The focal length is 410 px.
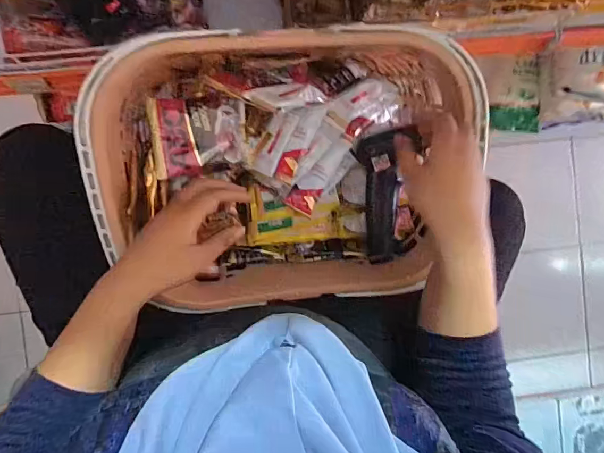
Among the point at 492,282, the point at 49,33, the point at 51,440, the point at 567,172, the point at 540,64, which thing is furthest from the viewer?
the point at 567,172

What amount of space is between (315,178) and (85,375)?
312mm

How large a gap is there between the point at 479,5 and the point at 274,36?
0.341 meters

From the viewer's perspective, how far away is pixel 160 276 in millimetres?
386

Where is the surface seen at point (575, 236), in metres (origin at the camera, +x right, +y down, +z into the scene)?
(0.785, 0.028, 1.173)

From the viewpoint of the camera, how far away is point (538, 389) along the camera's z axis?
4.145 ft

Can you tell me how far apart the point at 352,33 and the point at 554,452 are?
1.178m

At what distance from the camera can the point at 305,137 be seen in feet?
1.609

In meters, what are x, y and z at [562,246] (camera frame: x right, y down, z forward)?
(0.778, 0.061, 1.217)

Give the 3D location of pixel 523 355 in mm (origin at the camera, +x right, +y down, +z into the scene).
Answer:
(711, 414, 1310)

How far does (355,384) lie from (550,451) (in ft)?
3.618

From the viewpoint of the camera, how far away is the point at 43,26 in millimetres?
522

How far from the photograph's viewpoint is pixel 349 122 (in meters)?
0.484

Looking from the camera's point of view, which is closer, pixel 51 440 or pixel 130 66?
pixel 51 440

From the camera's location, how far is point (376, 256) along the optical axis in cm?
54.0

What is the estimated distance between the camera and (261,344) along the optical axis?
0.326 m

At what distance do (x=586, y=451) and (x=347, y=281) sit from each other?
3.094 ft

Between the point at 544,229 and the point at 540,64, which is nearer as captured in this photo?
the point at 540,64

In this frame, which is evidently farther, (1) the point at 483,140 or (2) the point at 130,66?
(1) the point at 483,140

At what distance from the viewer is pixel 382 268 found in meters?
0.524

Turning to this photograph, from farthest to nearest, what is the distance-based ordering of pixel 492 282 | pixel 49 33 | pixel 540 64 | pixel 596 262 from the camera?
1. pixel 596 262
2. pixel 540 64
3. pixel 49 33
4. pixel 492 282

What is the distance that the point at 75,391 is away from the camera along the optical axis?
335 mm

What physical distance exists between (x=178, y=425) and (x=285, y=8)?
21.02 inches
